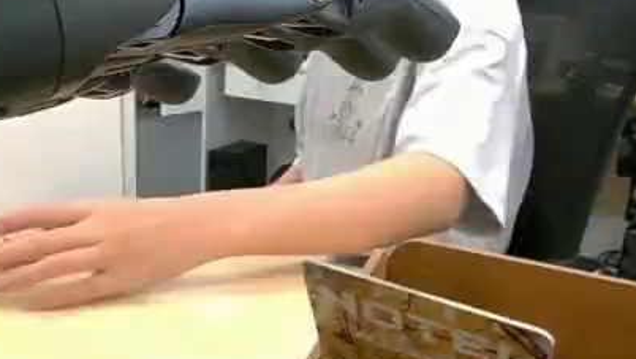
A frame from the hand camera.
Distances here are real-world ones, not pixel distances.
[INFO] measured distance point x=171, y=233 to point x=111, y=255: 44 mm
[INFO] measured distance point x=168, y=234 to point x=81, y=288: 69 mm
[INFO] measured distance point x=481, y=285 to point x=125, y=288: 315 mm
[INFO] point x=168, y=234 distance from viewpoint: 466 mm
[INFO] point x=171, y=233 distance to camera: 467 mm
